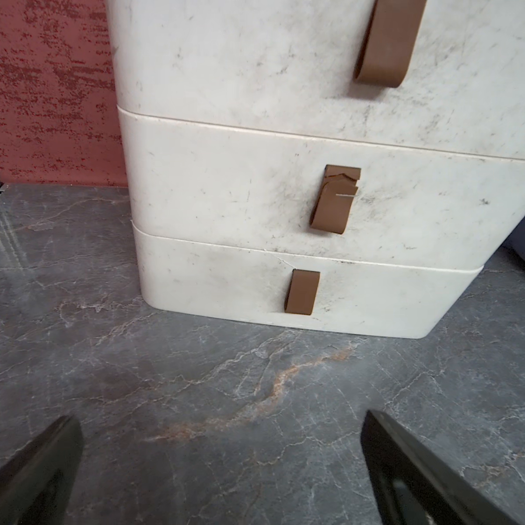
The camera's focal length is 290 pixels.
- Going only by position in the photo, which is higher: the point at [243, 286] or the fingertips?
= the point at [243, 286]
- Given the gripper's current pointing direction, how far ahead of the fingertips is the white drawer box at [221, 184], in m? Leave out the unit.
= 0.122
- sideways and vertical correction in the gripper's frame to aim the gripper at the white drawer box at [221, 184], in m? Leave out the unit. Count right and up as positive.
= (-0.001, 0.044)
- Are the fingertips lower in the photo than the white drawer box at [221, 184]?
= yes
